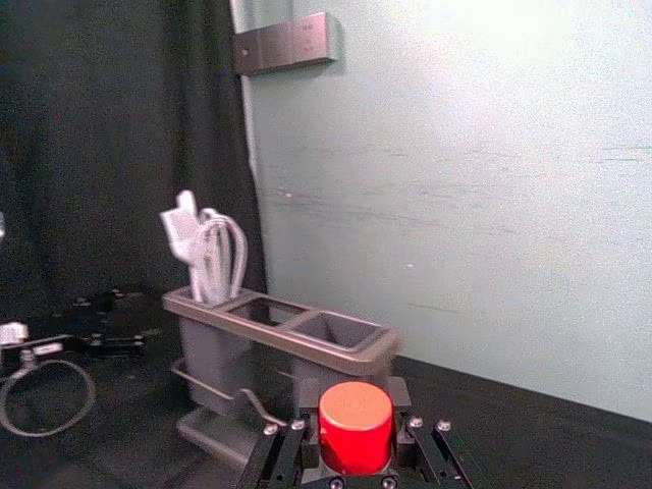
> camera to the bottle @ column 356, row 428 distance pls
131 mm
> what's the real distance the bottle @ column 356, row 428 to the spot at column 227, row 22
1002 mm
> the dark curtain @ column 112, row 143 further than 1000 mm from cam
no
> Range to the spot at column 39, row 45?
726 mm
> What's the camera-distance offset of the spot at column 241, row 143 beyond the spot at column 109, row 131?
161 mm
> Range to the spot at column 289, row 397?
499 mm
